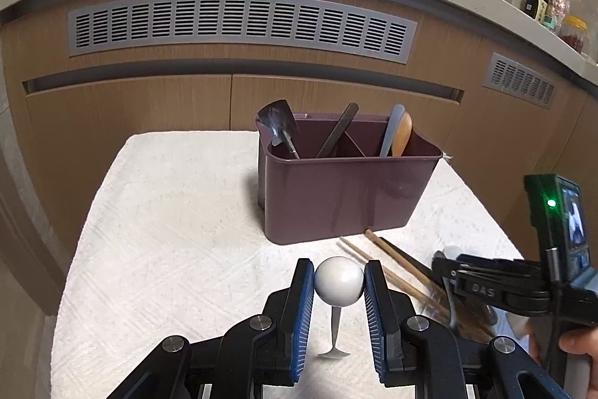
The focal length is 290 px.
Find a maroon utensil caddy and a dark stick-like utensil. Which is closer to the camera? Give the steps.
Maroon utensil caddy: pixel (353, 191), depth ≈ 27.8 cm
Dark stick-like utensil: pixel (353, 109), depth ≈ 31.1 cm
Compare the depths: 27.8 < 31.1
Closer to the camera: maroon utensil caddy
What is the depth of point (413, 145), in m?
0.34
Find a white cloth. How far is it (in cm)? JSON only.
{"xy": [175, 253], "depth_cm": 25.0}
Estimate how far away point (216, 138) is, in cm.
42.9
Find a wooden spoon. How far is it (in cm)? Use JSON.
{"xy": [402, 136], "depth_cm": 33.4}
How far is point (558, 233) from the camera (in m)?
0.15
